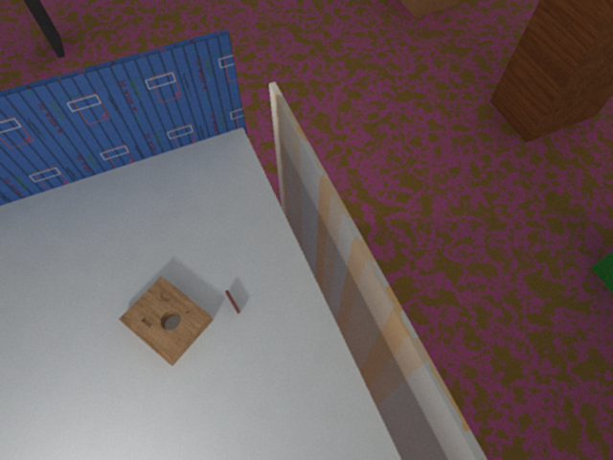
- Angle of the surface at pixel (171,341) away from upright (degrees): 90
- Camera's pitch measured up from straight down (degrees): 29
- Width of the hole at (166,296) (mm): 31
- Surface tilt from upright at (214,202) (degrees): 90
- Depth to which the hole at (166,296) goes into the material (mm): 6
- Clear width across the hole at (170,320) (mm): 50
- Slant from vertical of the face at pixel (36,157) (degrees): 0
